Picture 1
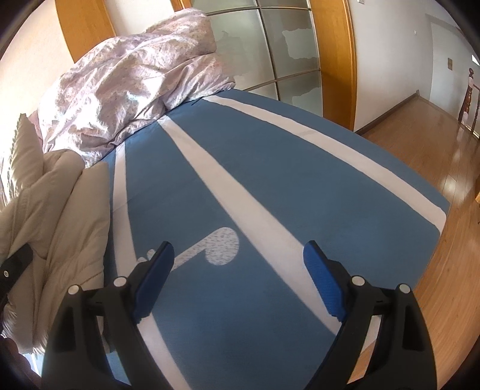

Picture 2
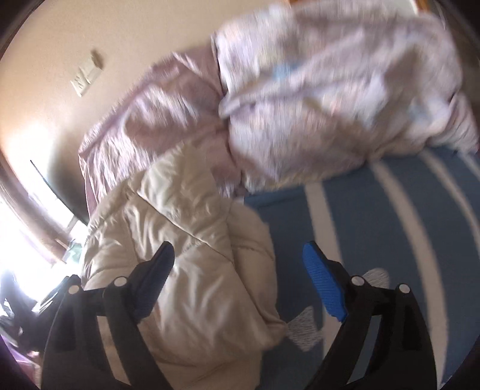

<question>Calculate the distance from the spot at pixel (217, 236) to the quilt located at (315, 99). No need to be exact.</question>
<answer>0.23 meters</answer>
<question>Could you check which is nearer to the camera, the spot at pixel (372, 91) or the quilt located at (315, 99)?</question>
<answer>the spot at pixel (372, 91)</answer>
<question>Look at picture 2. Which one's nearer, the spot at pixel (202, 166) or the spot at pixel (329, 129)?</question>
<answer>the spot at pixel (202, 166)</answer>
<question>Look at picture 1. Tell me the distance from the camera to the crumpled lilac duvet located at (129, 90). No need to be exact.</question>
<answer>0.34 meters</answer>
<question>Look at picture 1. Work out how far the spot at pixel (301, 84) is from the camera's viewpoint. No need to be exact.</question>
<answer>1.07 meters</answer>
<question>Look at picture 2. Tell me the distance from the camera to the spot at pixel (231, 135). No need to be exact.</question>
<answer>0.31 meters</answer>
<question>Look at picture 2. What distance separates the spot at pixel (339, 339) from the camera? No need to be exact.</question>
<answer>0.04 meters</answer>
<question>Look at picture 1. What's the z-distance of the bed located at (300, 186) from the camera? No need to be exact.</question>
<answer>0.17 meters</answer>
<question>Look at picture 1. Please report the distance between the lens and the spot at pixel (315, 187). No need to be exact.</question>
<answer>0.16 meters</answer>
